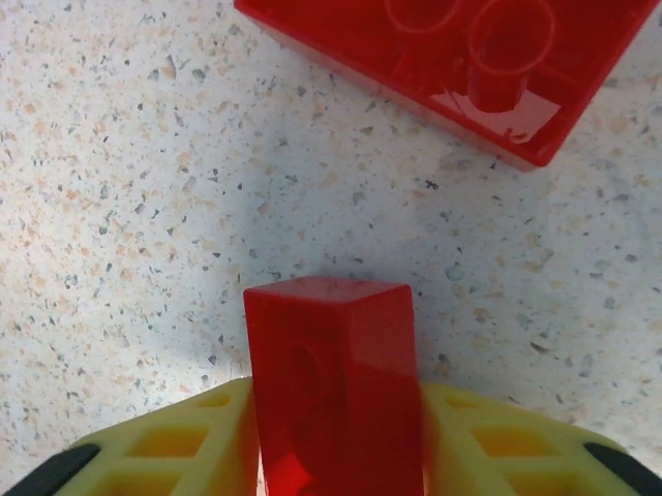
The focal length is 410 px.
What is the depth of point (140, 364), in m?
0.125
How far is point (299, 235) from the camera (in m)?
0.103
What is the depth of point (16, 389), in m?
0.145
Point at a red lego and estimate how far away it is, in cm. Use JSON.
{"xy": [332, 340], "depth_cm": 7.1}
